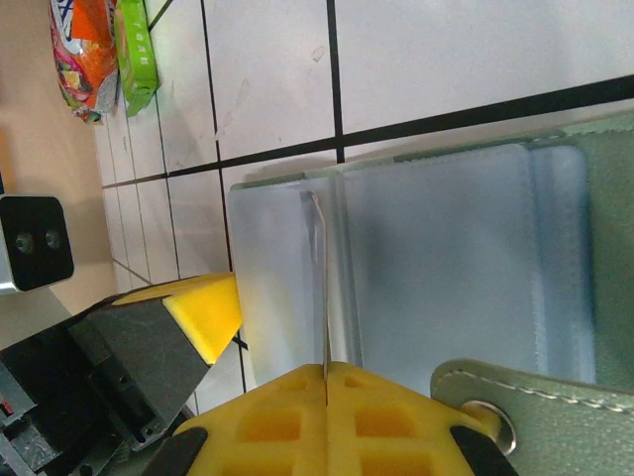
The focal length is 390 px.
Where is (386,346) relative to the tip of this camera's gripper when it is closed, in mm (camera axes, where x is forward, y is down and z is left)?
(21, -4, -18)

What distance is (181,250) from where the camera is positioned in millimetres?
286

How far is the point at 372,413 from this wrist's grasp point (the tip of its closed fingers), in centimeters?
2.4

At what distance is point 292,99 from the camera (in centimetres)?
14.6

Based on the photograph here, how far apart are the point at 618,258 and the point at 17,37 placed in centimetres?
71.1

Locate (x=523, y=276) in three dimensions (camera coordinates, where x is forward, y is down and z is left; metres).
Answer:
(0.078, 0.007, -0.041)

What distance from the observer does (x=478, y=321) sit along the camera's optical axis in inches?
3.49

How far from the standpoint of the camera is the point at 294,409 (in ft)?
0.23

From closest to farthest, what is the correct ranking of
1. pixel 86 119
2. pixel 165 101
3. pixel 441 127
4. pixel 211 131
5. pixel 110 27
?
pixel 441 127 < pixel 211 131 < pixel 165 101 < pixel 110 27 < pixel 86 119

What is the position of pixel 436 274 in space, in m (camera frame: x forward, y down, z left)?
(0.096, 0.008, -0.029)

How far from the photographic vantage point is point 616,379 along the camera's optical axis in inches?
2.69

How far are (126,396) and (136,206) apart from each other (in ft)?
0.82

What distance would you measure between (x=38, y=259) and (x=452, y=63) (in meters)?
0.19

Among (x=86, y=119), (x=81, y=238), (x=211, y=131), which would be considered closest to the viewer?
(x=211, y=131)

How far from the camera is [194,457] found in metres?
0.06

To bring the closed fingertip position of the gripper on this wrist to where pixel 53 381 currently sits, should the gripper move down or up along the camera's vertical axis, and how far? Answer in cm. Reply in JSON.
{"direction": "down", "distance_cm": 2.3}

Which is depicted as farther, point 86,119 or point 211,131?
point 86,119

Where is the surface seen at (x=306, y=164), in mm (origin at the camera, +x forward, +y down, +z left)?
(145, -29, 4)

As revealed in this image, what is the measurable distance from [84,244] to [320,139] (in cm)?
58.9

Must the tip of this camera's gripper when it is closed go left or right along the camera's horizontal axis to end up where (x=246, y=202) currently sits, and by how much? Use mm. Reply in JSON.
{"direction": "left", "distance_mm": 30}

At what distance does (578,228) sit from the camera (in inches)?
2.74

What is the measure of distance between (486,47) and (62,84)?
37.6 centimetres

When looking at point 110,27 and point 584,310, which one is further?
point 110,27

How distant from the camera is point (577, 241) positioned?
0.07m

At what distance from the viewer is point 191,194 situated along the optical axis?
25.0 cm

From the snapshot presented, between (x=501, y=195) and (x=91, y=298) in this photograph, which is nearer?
(x=501, y=195)

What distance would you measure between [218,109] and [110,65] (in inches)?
7.12
